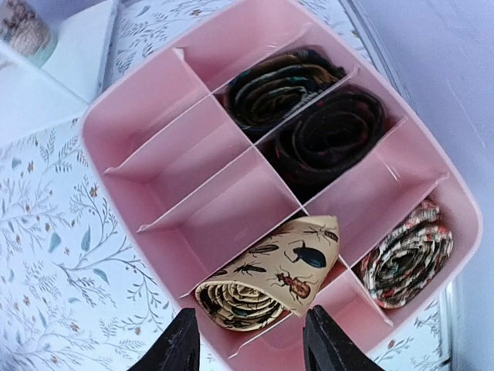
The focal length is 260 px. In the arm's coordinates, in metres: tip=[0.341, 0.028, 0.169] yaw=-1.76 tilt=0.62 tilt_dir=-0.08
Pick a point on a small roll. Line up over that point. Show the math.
Small roll: pixel (276, 277)
Going straight down, the gripper lands at: (259, 287)
Gap right in the picture ~ 0.010 m
Gap up in the picture ~ 0.006 m
Picture right, in the arm's axes = (cos(yaw), sin(yaw)) = (cos(-1.76), sin(-1.76)) = (-0.188, -0.982)
Picture up, in the arm's axes = (-sin(yaw), cos(yaw)) = (0.982, -0.188)
Move = gap right * picture right + gap up * picture up = 0.010 * (-0.188, -0.982) + 0.006 * (0.982, -0.188) = (0.004, -0.011) m
Goal = tip + move = (0.341, 0.028) + (0.004, -0.011) = (0.345, 0.017) m
Distance to move = sqrt(0.004**2 + (-0.011)**2) = 0.012 m
Lined up already (within 0.02 m)? 0.012 < 0.02, so yes
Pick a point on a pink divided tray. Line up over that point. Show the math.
Pink divided tray: pixel (196, 192)
Going straight down, the gripper lands at: (259, 287)
Gap right in the picture ~ -0.050 m
Gap up in the picture ~ 0.067 m
Picture right, in the arm's axes = (cos(yaw), sin(yaw)) = (cos(-1.76), sin(-1.76)) = (-0.188, -0.982)
Picture up, in the arm's axes = (-sin(yaw), cos(yaw)) = (0.982, -0.188)
Move = gap right * picture right + gap up * picture up = -0.050 * (-0.188, -0.982) + 0.067 * (0.982, -0.188) = (0.075, 0.037) m
Goal = tip + move = (0.341, 0.028) + (0.075, 0.037) = (0.416, 0.065) m
Distance to move = sqrt(0.075**2 + 0.037**2) = 0.084 m
Lined up already (within 0.02 m)? 0.084 >= 0.02, so no
